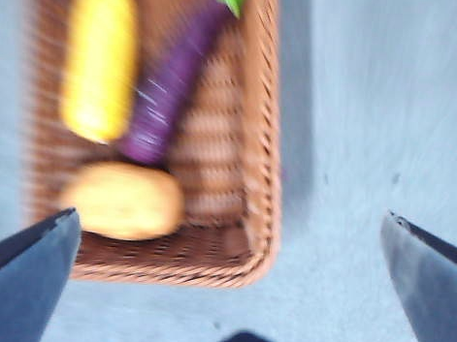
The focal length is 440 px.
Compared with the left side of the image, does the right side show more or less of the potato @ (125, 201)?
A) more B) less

B

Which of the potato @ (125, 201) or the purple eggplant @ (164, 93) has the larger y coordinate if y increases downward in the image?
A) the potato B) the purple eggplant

A

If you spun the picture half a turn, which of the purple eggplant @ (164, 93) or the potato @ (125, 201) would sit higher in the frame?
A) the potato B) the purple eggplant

A

